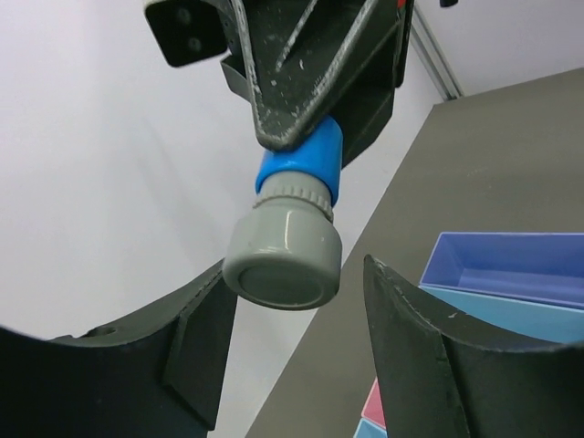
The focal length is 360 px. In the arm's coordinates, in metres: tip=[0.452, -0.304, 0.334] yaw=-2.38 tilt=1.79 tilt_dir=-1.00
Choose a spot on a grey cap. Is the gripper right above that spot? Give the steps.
Grey cap: pixel (285, 251)
Going straight down, the gripper lands: below the image
Error right in the image ≈ 0.025 m
Error up in the image ≈ -0.043 m (measured parallel to the ground, though from here the point appears above the landing spot)
Image right, in the arm's axes = (cos(yaw), sin(yaw)) = (cos(-2.38), sin(-2.38)) = (-0.724, -0.690)
Image up, in the arm's axes = (-sin(yaw), cos(yaw)) = (0.690, -0.724)
Move = error right × image right + error up × image up = 0.025 × (-0.724, -0.690) + (-0.043) × (0.690, -0.724) = (-0.048, 0.014) m
Target = tip + move = (0.452, -0.304) + (-0.048, 0.014) = (0.404, -0.290) m
Length of the move = √((-0.048)² + 0.014²) = 0.050 m
Lined up (within 0.02 m)? 0.050 ≥ 0.02, so no
